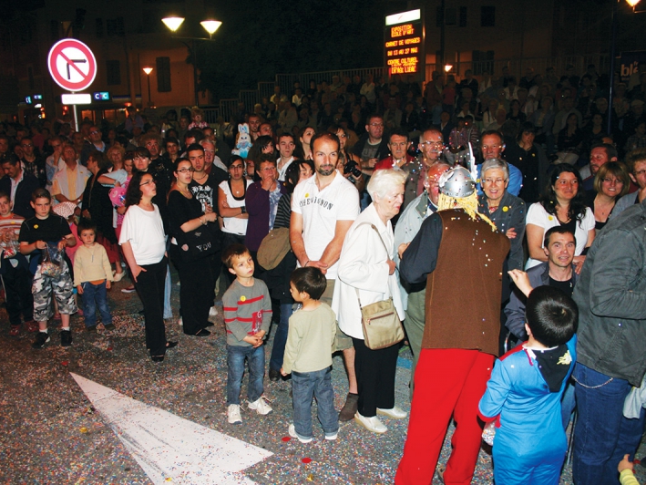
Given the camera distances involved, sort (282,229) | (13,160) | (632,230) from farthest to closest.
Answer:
(13,160)
(282,229)
(632,230)

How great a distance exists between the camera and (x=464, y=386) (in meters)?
3.47

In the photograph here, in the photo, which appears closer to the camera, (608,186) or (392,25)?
(608,186)

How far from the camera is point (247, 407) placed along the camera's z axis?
470cm

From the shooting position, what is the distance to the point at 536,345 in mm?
2933

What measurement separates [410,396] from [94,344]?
362cm

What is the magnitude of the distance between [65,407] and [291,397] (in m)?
2.01

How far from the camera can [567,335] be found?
287 centimetres

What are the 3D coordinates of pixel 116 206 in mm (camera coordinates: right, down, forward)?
(-2775, -483, 7238)

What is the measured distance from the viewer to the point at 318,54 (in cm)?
2763

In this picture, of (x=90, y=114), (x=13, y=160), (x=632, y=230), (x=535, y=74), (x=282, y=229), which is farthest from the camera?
(x=90, y=114)

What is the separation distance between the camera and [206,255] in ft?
19.8

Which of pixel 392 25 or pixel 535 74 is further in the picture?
pixel 392 25

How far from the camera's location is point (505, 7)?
1263 inches

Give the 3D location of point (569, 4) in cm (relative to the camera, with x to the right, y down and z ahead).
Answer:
(1378, -1336, 3092)

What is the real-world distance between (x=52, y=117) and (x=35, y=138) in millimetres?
28683

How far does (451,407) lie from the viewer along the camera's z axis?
3.30 metres

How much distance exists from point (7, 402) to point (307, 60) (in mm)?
25282

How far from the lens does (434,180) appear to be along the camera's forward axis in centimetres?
413

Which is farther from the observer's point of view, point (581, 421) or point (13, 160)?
point (13, 160)

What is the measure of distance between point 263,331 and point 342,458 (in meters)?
1.16

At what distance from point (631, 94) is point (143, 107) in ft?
123

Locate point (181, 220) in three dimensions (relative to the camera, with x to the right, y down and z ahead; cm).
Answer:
(-151, -24, 579)
